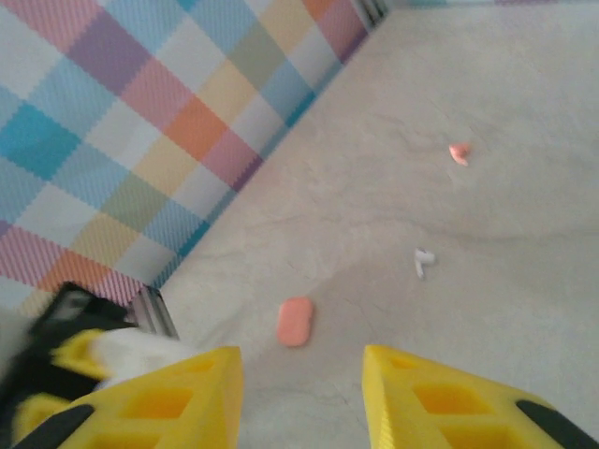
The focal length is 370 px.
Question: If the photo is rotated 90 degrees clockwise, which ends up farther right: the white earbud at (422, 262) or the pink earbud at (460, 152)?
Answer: the pink earbud

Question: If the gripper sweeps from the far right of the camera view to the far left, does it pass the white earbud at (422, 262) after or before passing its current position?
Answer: before

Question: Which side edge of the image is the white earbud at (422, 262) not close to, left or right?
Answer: left

